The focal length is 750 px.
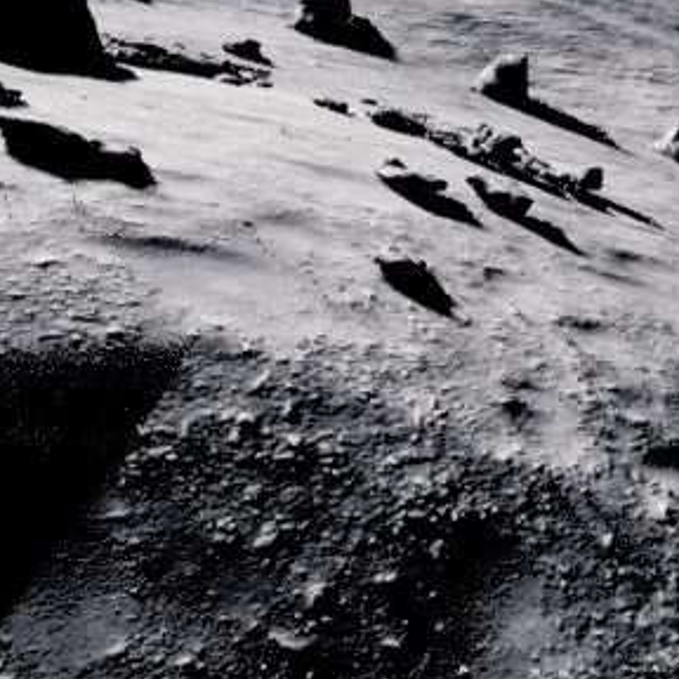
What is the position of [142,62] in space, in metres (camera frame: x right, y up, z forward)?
(-4.39, 6.25, 16.61)

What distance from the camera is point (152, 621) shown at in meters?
3.33

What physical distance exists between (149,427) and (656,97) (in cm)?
4411

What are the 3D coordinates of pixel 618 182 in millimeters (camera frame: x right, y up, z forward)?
(8319, 4702, 21747)

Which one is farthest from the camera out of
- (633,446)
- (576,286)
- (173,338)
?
(576,286)

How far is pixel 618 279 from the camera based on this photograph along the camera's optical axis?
924 cm

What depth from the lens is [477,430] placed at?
185 inches

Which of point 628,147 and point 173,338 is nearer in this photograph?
point 173,338

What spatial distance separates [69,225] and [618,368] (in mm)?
4565

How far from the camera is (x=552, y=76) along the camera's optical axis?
40.7m

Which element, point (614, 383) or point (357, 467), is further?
point (614, 383)

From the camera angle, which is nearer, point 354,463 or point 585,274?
point 354,463

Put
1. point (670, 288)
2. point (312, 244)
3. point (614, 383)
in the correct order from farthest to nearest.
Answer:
point (670, 288) → point (312, 244) → point (614, 383)

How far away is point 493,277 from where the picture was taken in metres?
7.57

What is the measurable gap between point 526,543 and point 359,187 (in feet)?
19.3

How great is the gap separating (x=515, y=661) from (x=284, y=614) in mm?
1115

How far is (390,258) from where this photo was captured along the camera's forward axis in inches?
254

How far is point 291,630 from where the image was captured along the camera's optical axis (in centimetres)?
346

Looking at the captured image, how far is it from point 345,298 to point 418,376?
1.04 meters

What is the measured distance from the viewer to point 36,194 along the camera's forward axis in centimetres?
575

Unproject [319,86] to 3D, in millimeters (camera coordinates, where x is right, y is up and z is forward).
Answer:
(-640, 8493, 24509)

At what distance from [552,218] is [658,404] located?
6232 millimetres

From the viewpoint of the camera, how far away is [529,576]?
4003 mm
